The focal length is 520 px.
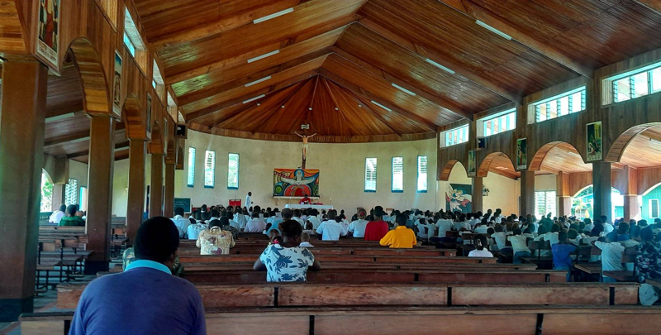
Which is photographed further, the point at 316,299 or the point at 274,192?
the point at 274,192

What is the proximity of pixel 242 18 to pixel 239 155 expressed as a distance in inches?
558

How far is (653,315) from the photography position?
3.74 m

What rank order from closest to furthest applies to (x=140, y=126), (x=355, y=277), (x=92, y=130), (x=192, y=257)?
(x=355, y=277) < (x=192, y=257) < (x=92, y=130) < (x=140, y=126)

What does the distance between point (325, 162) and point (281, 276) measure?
2256 centimetres

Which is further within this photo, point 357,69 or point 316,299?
point 357,69

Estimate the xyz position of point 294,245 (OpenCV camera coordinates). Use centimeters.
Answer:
(-31, 67, 450)

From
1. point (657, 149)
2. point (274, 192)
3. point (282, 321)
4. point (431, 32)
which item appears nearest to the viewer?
point (282, 321)

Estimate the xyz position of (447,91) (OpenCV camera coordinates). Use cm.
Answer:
(435, -283, 1953)

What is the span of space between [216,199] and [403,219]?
1789cm

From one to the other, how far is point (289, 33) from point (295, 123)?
1148 cm

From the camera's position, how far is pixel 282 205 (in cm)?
2638

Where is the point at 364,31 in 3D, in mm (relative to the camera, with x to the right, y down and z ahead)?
(1098, -4367, 16812)

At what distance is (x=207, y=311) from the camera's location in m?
3.31

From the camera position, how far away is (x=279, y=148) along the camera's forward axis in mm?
26750

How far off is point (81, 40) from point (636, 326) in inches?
284

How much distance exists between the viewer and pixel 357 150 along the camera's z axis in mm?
26984

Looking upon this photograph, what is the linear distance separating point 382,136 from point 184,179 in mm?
9979

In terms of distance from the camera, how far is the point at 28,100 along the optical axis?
5.83 m

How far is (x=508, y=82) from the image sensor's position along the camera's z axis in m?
17.0

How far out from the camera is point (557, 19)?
12.3 metres

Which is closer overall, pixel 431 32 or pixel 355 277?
pixel 355 277

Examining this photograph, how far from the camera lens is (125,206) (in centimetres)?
2381
